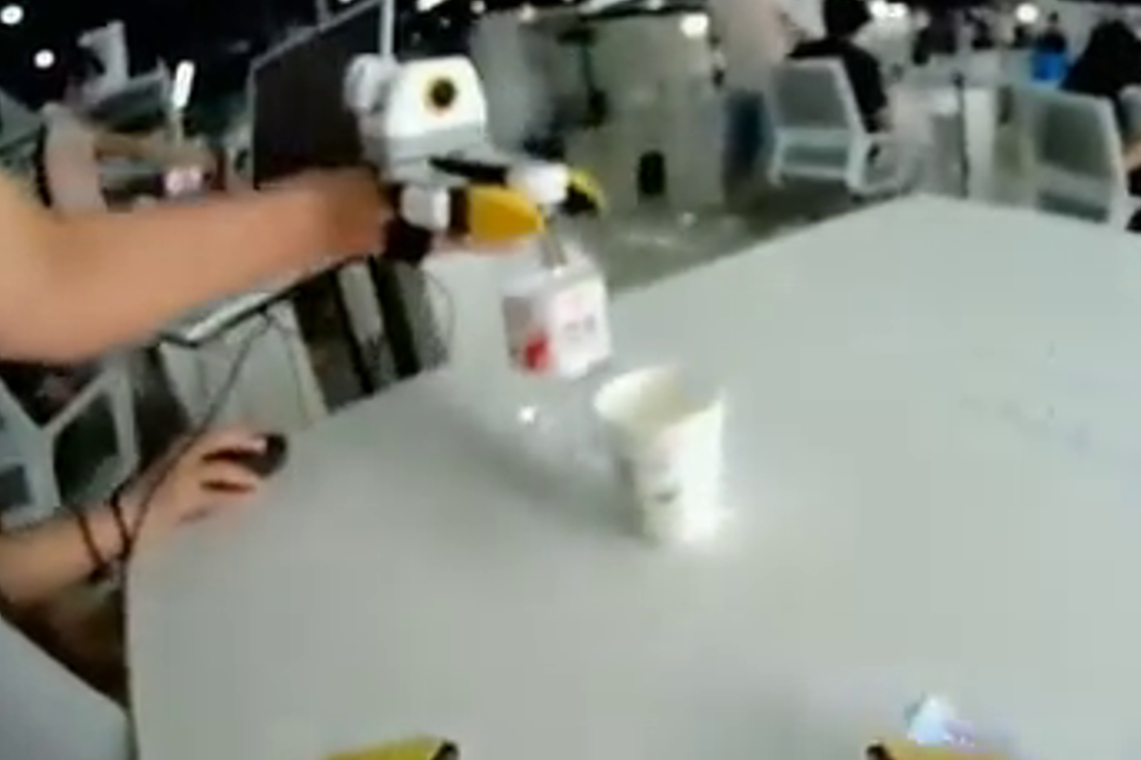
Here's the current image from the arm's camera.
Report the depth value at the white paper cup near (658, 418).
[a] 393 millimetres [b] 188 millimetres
a

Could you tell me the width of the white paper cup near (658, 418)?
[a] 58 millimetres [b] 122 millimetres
a

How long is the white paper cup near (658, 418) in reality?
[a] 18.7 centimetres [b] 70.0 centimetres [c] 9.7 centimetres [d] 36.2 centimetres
c

